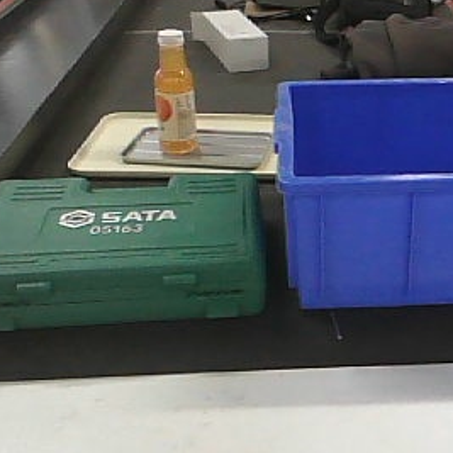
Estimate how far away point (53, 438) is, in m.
0.844
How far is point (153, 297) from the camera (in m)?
0.927
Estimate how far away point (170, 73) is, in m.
1.322
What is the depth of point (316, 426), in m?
0.856
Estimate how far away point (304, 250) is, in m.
0.935
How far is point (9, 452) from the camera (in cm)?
83.0
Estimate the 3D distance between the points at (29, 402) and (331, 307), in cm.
34.6
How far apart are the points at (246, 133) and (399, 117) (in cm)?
35.7
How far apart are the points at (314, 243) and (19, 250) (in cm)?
34.2
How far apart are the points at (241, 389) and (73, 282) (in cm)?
21.9
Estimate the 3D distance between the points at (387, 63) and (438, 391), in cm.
84.0
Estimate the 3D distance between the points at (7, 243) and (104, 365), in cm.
18.7
